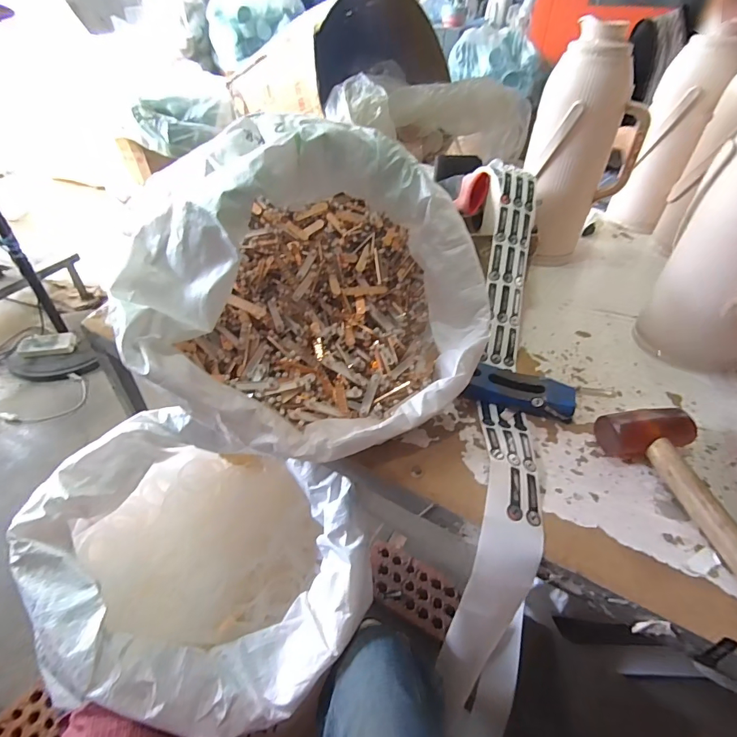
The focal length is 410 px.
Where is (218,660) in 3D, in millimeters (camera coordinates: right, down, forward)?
(-169, 329, 466)

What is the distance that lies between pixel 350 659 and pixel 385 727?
0.077 m

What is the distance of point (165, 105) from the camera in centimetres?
202.5

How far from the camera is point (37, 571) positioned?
0.442 metres

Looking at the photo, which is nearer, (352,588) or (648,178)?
(352,588)

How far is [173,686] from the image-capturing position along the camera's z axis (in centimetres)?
42.2

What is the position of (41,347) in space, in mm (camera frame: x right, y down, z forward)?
(-1269, -80, 1606)

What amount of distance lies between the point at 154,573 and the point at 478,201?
2.360 feet

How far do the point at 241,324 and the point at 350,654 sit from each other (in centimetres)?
39.8

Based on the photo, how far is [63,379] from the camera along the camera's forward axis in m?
1.528

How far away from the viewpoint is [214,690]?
1.447 feet

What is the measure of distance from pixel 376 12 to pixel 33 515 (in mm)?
2030

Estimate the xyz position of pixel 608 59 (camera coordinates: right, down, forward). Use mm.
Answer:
(358, -462, 618)

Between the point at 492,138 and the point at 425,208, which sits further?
the point at 492,138

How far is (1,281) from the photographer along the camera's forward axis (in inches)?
66.12

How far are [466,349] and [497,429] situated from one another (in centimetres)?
10.4

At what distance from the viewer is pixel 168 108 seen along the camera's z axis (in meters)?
2.015

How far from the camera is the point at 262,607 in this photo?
57.0 cm

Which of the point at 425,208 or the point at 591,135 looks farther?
the point at 591,135

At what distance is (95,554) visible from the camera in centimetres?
55.3

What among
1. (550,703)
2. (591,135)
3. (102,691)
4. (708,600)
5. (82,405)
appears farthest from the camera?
(82,405)

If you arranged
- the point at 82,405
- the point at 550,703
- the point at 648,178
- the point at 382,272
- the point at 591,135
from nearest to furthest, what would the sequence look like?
the point at 382,272 < the point at 591,135 < the point at 550,703 < the point at 648,178 < the point at 82,405

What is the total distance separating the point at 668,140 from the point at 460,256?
70.4cm
